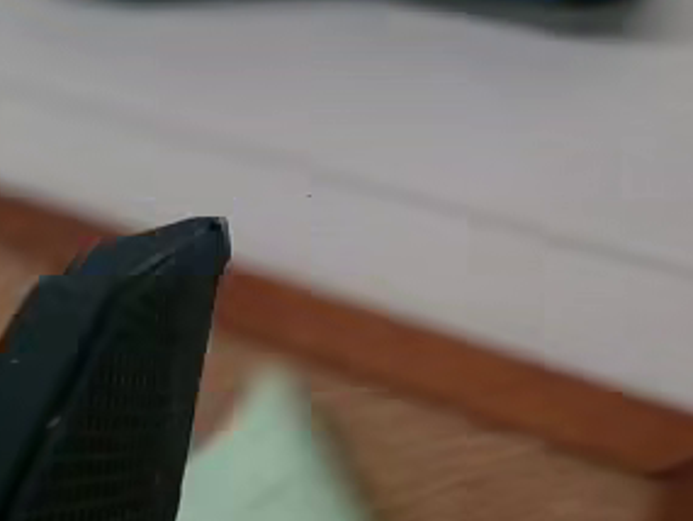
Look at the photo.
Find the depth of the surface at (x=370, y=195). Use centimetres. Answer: 25.5
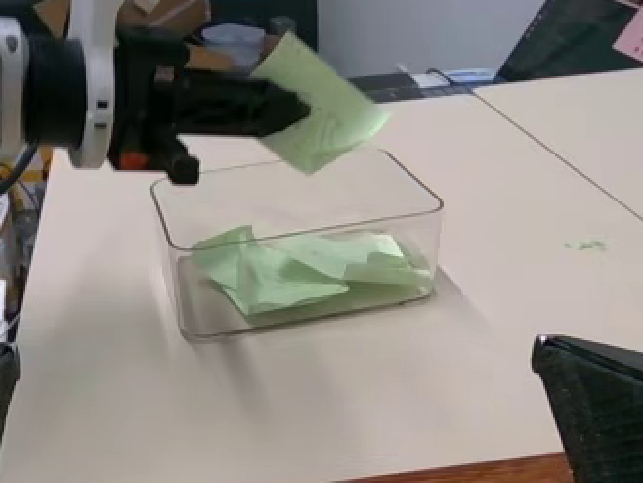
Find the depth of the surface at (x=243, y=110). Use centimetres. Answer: 38.7
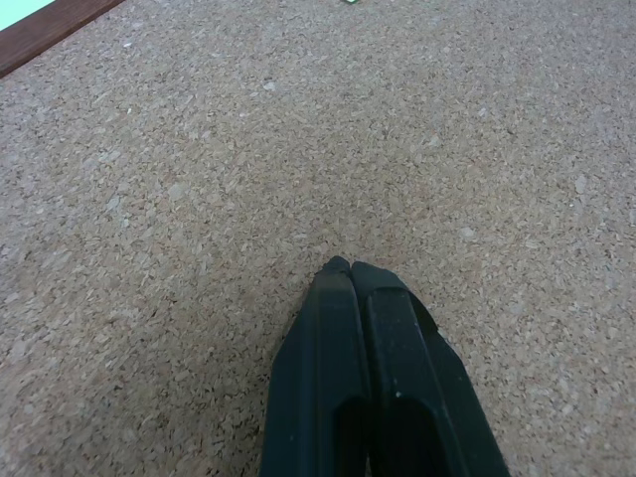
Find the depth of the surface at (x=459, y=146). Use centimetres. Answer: 13.1
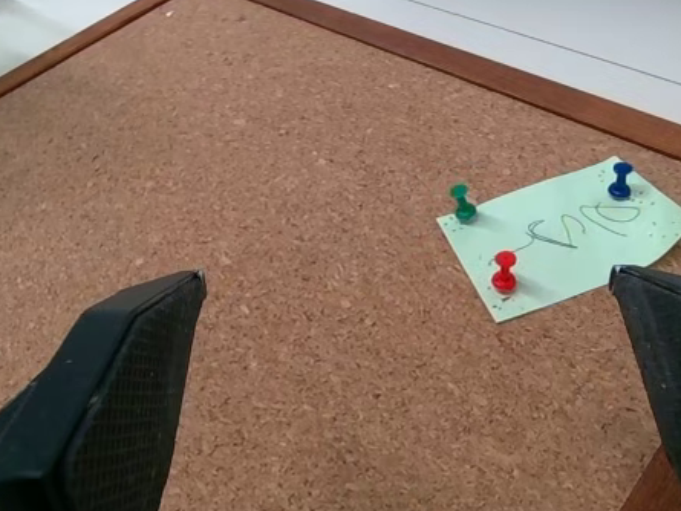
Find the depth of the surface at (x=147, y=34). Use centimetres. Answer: 35.0
